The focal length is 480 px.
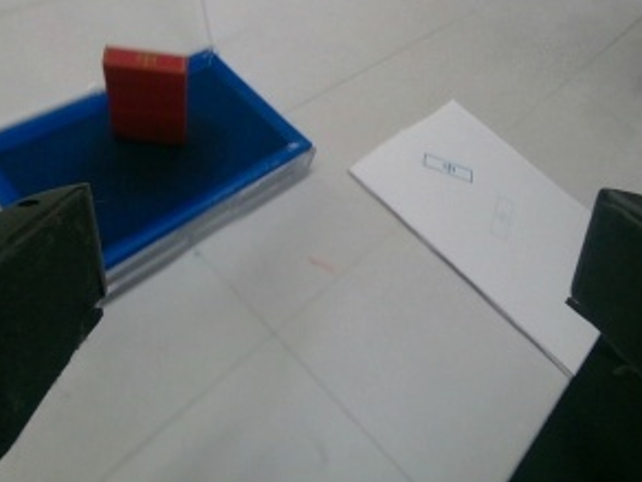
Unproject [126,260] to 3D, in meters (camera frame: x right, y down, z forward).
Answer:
(-0.078, 0.008, 0.188)

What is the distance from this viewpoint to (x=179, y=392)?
17.9 centimetres

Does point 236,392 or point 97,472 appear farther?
point 236,392

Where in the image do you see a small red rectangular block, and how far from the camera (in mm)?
[146, 95], 199 mm

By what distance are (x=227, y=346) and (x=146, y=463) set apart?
0.168ft

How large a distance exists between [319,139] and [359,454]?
0.164 metres

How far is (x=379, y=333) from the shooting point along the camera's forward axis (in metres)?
0.214

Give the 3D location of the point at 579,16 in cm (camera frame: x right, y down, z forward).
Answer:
(22.7, -19.7, 42.6)

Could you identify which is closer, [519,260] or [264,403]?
[264,403]

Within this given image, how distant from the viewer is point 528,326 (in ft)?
0.768

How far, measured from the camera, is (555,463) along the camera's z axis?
0.659ft

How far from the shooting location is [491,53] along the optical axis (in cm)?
35.8

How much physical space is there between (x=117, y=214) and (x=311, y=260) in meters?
0.088

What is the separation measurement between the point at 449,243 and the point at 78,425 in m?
0.186

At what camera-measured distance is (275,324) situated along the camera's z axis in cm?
20.4

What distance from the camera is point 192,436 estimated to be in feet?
0.565

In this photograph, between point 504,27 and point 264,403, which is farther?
point 504,27

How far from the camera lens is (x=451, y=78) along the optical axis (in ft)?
1.083

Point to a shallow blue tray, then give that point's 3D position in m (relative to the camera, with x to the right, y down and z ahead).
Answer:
(47, 161), at (-0.119, -0.034, 0.203)
